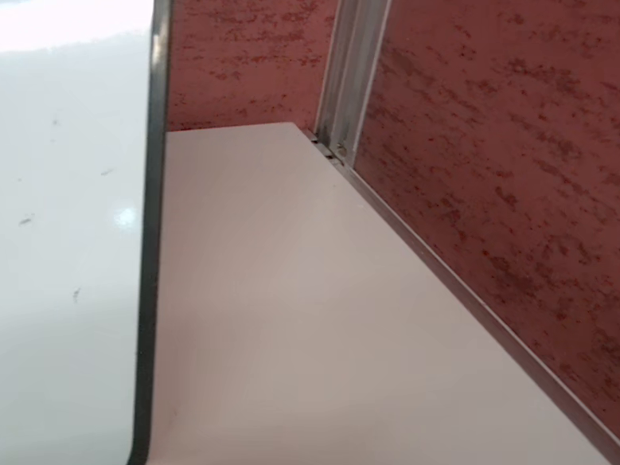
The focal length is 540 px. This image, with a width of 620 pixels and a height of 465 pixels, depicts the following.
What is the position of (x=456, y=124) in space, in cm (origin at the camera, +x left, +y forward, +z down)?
(-10.3, 43.8, -7.5)

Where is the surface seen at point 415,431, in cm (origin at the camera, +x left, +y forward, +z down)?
(-4.7, 27.3, 8.9)

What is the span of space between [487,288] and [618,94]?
0.148 m

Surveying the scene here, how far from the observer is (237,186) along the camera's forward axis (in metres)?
0.419

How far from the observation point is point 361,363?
30.0cm

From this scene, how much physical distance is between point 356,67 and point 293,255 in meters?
0.217

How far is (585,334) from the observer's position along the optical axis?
36.8cm

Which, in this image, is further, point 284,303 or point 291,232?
point 291,232

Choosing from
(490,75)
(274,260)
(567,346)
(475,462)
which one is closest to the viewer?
(475,462)

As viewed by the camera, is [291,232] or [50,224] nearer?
[50,224]

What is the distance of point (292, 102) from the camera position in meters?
0.525

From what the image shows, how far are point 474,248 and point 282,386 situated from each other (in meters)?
0.215

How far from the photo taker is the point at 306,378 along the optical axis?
284mm

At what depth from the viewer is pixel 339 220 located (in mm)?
404

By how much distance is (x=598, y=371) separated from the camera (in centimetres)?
36.3

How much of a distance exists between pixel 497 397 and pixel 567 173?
14.0 centimetres

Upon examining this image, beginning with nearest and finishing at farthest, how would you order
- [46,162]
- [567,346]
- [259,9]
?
1. [46,162]
2. [567,346]
3. [259,9]

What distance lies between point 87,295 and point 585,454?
24.5cm

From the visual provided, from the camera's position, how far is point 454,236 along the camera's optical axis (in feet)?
1.491

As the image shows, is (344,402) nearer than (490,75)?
Yes

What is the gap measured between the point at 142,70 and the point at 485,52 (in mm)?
319

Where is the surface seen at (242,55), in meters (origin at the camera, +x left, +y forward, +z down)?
(0.063, 0.475, -0.147)

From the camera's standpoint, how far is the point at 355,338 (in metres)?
0.314
